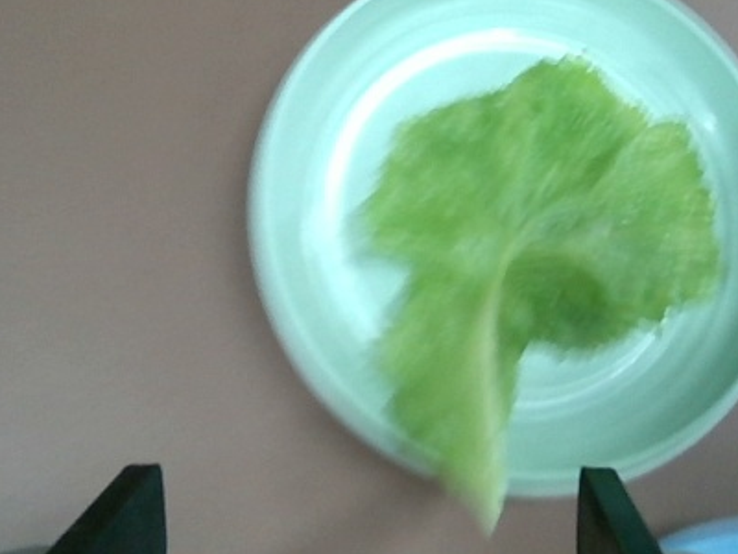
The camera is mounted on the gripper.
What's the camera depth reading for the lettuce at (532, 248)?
About 25 centimeters
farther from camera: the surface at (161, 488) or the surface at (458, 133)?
The surface at (458, 133)
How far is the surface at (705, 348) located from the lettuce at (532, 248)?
About 8 centimeters
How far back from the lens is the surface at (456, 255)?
About 25 centimeters
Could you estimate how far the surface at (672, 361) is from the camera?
About 26 centimeters
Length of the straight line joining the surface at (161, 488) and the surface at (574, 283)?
About 16 centimeters
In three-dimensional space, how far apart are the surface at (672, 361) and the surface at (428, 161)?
About 12 centimeters
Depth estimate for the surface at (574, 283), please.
About 25 centimeters
